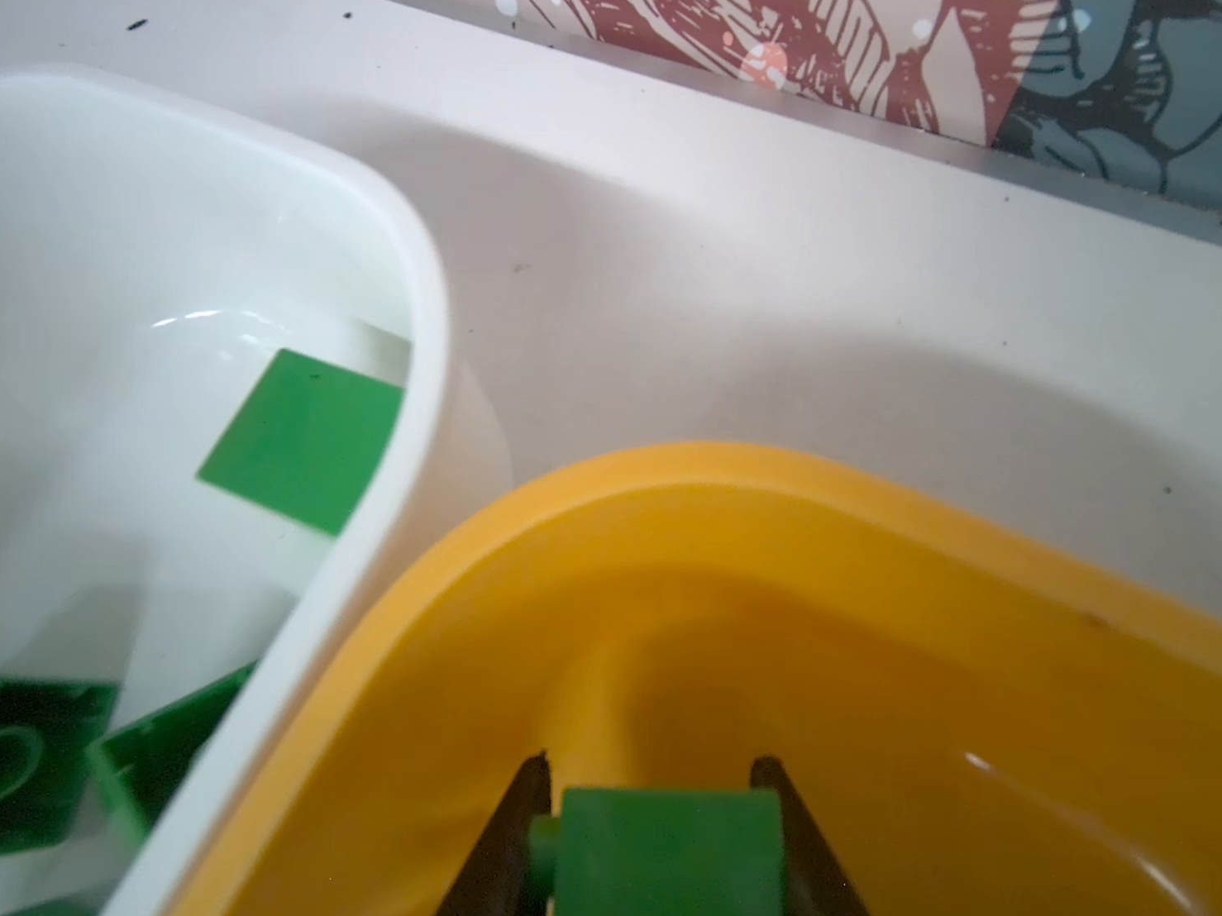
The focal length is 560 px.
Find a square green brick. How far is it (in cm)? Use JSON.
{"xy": [298, 451], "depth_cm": 11.6}
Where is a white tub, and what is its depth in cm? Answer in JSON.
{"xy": [104, 238], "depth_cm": 14.8}
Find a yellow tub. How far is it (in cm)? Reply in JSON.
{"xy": [1135, 855], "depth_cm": 10.1}
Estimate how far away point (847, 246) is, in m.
0.159
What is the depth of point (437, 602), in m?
0.069
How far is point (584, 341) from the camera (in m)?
0.157
